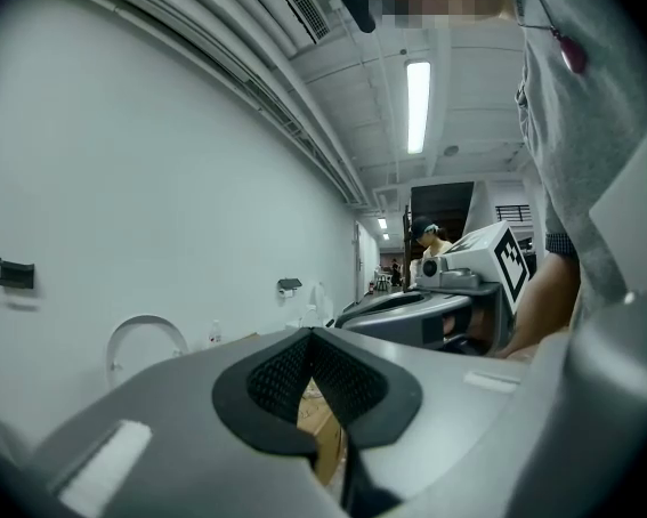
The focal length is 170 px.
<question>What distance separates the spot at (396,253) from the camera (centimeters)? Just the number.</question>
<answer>520.6</answer>
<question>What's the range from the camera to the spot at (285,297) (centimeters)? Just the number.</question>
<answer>154.2</answer>
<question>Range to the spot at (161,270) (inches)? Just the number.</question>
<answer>25.8</answer>
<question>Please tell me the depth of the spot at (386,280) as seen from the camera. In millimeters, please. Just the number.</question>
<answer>5226</answer>
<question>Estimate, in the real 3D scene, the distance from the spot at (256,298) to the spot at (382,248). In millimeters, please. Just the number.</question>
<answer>4651</answer>
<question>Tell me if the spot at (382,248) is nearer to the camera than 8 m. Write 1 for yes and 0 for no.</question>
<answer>1</answer>
